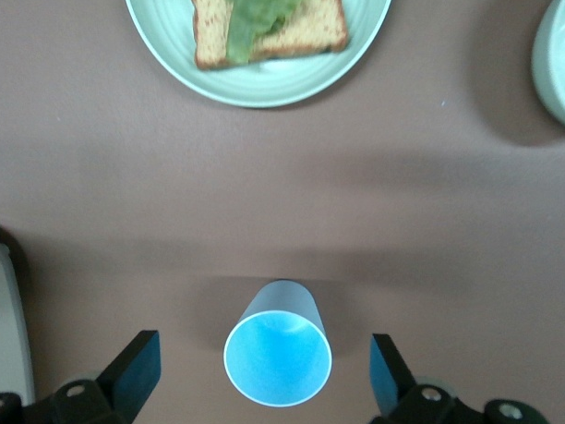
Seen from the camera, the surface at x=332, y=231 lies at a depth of 0.315 m.
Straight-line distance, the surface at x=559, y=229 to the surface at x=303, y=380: 0.252 m.
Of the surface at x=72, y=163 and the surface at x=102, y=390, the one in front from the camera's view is the surface at x=102, y=390.
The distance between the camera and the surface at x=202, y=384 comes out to 0.355 m.
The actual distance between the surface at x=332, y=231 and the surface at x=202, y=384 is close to 0.203 m.
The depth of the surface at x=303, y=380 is 0.275 m.
